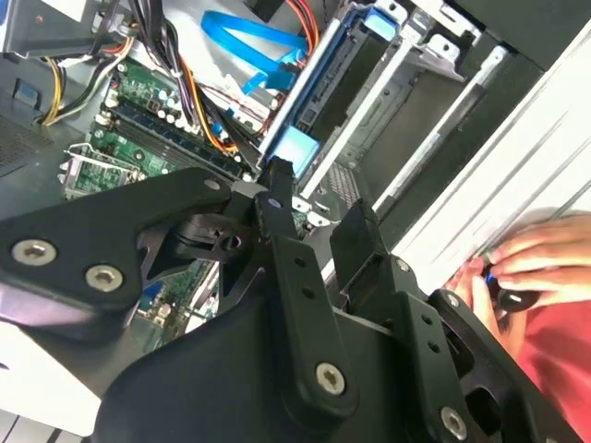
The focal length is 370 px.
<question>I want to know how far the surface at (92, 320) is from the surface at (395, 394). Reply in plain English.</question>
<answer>My estimate is 5.9 cm.</answer>
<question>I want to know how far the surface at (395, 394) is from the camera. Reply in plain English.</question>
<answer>Its depth is about 7.4 cm.</answer>
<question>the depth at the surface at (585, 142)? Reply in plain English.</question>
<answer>It's 37.4 cm away.</answer>
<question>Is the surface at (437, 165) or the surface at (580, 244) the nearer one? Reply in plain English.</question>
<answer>The surface at (437, 165) is nearer the lens.</answer>
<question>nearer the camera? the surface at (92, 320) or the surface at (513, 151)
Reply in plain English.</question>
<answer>Looks like the surface at (92, 320).</answer>
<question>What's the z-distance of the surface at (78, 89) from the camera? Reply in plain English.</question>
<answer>Close to 35.3 cm.</answer>
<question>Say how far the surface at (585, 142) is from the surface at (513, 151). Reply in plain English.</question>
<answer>About 7.2 cm, straight-line.</answer>
